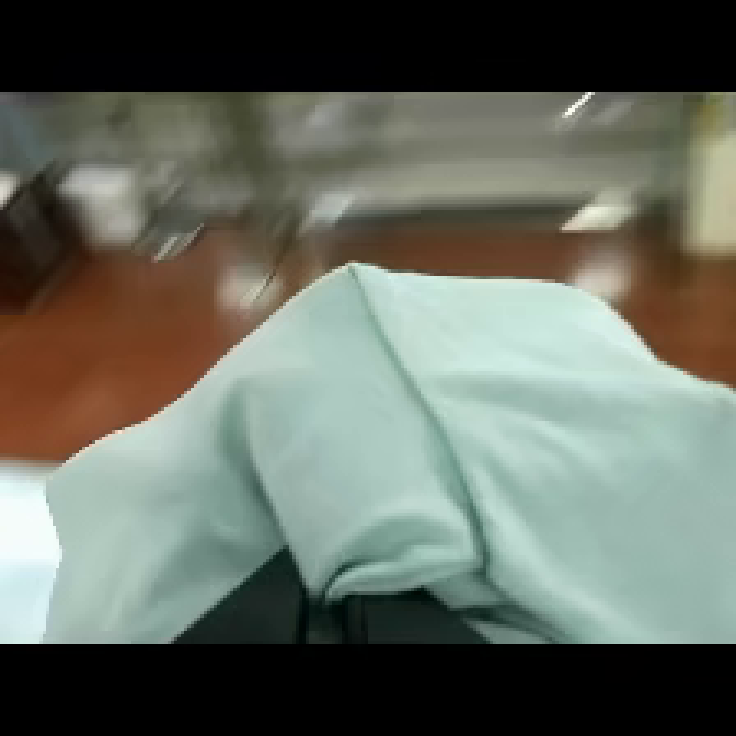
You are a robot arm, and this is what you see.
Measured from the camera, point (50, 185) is one hundred twelve centimetres away.
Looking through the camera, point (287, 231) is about one hundred seven centimetres away.
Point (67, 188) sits one hundred twelve centimetres from the camera.
